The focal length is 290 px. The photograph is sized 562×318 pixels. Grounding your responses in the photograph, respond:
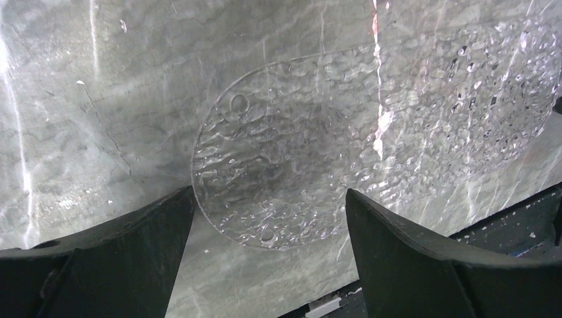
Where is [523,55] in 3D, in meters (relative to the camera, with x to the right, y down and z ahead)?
(0.179, -0.077, 0.209)

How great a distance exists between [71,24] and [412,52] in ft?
0.571

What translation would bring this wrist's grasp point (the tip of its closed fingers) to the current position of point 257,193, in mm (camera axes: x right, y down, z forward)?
(-7, 1, 18)

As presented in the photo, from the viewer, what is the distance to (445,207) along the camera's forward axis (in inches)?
9.39

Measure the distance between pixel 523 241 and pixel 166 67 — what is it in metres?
0.386

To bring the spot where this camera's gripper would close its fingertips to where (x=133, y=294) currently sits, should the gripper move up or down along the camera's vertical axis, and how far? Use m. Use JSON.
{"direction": "down", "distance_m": 0.025}

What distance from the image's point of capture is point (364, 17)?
6.06 inches

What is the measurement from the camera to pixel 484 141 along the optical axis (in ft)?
0.742

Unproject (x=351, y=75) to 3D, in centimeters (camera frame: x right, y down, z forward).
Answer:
(4.1, -4.9, 16.3)

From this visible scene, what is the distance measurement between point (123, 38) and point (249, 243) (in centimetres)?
12.7

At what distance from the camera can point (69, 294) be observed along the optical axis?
0.206 feet

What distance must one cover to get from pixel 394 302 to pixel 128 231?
0.273ft

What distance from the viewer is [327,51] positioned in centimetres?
15.3

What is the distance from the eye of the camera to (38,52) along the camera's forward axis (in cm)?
11.0

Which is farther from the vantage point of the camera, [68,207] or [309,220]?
[309,220]

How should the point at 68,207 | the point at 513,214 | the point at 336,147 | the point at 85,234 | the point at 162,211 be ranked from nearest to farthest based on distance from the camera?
the point at 85,234
the point at 162,211
the point at 68,207
the point at 336,147
the point at 513,214

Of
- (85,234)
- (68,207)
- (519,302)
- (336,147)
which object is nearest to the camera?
(519,302)

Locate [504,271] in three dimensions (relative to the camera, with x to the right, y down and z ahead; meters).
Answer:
(0.035, 0.017, 0.044)

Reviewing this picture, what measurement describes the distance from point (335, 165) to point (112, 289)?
0.135 metres

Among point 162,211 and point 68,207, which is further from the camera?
point 68,207

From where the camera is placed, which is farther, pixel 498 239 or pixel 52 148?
pixel 498 239

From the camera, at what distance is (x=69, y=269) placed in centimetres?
6.2

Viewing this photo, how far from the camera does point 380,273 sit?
0.097m

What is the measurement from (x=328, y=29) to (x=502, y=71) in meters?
0.148

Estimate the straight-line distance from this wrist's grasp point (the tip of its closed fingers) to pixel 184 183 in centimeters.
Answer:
4.4

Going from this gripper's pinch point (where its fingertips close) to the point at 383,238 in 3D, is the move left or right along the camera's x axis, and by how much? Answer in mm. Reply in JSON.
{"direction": "right", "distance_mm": 40}

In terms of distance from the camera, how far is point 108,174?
13.4 cm
